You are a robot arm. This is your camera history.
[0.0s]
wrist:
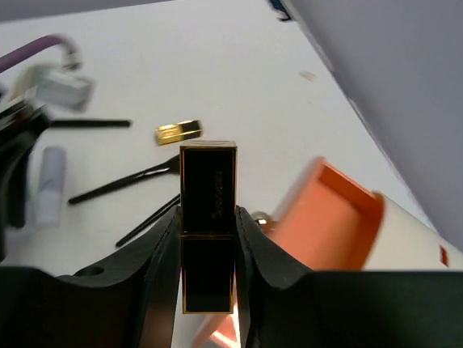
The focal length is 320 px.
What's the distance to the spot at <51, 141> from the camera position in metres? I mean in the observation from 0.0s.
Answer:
0.491 m
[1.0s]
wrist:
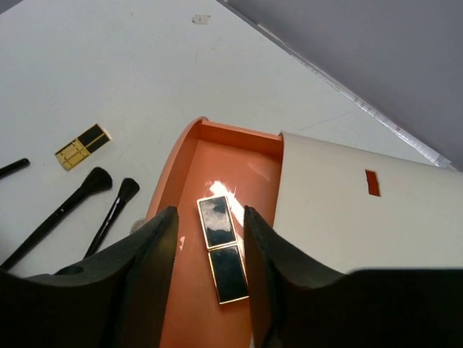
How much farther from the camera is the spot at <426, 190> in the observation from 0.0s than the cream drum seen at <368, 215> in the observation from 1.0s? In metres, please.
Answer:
0.381 m
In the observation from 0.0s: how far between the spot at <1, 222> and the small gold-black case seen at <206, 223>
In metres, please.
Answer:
0.214 m
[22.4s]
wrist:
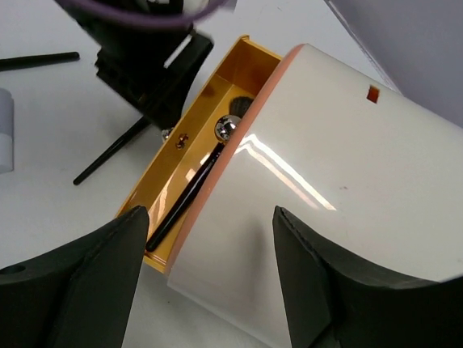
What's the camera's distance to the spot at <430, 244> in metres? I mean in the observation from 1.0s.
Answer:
0.173 m
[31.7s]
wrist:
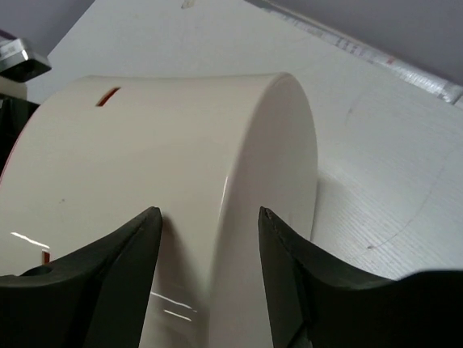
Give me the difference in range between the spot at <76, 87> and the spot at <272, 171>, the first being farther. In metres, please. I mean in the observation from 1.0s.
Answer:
0.253 m
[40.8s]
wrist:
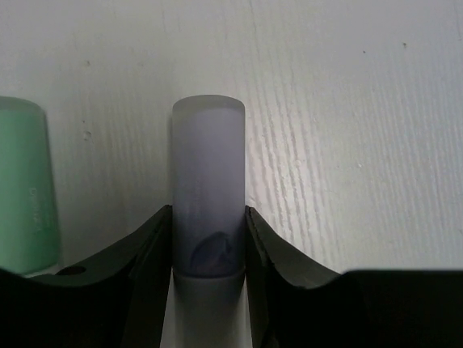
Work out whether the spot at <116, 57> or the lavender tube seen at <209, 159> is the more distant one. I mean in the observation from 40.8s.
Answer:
The spot at <116, 57>
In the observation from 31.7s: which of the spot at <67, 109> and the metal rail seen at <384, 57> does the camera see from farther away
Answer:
The metal rail seen at <384, 57>
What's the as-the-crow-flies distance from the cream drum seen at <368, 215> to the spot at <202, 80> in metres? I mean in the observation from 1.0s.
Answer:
0.392 m
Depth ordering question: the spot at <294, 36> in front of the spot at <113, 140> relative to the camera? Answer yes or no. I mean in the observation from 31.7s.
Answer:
No
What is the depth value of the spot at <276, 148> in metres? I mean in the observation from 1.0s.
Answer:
0.242 m
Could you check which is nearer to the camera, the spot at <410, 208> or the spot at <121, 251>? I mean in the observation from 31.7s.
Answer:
The spot at <121, 251>
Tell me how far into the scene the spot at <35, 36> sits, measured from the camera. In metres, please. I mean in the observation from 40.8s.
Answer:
0.146 m
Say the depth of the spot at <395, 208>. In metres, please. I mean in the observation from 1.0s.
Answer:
0.183 m
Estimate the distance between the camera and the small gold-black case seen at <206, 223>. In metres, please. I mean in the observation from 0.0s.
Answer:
0.133 m
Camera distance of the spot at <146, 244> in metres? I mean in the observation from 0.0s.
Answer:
0.097 m
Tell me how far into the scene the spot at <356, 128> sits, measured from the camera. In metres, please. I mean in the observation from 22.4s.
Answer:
0.189 m
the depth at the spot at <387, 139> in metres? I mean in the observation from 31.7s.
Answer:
0.369 m
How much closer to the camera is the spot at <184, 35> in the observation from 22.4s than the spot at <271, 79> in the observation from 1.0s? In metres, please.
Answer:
0.224 m
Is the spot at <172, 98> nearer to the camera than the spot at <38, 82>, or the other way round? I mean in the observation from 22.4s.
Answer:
The spot at <172, 98>
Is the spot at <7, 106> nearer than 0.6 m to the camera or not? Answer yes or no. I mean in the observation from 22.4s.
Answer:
Yes
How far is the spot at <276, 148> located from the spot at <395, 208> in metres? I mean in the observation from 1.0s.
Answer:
0.093 m
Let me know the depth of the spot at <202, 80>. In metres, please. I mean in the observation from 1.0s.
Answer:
0.508 m
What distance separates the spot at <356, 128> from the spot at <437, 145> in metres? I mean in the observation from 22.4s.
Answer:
0.054 m
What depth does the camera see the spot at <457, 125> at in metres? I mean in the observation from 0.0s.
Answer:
0.481 m
